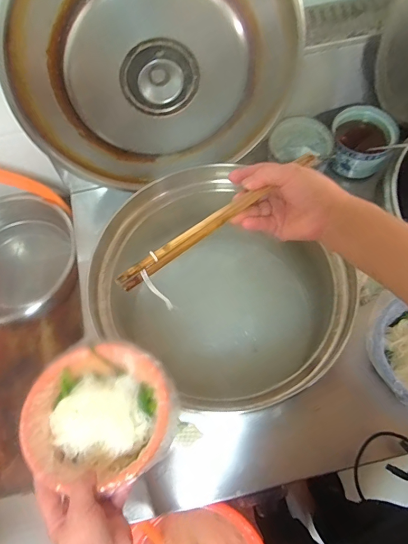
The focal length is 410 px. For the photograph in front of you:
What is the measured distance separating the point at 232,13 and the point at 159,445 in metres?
0.602

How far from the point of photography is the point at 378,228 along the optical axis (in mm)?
420

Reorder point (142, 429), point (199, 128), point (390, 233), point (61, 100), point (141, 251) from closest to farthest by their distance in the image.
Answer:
point (390, 233) → point (142, 429) → point (61, 100) → point (199, 128) → point (141, 251)

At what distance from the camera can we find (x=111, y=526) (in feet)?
1.421

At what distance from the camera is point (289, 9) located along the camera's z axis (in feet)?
1.917

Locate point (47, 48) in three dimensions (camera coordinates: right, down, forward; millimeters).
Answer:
(-225, -321, 589)

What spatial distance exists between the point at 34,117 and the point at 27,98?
0.100ft

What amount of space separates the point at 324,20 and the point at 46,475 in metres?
0.782

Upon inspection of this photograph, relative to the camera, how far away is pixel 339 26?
0.676 m

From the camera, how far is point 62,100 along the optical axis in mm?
650

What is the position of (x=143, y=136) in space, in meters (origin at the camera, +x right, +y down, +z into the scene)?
(-0.108, -0.240, 0.725)

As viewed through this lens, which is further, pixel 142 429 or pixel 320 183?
pixel 142 429

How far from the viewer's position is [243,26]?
60.7cm

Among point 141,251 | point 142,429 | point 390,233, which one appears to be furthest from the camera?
point 141,251

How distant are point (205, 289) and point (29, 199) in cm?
41.5

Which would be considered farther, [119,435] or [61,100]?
[61,100]

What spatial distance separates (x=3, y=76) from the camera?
1.944 ft

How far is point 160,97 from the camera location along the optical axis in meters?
0.645

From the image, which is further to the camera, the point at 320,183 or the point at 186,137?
the point at 186,137

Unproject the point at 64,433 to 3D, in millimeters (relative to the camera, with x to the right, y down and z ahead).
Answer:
(-184, 214, 535)

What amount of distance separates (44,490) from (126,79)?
58.3cm

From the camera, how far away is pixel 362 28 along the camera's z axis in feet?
2.210

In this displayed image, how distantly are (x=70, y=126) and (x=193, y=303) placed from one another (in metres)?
0.436
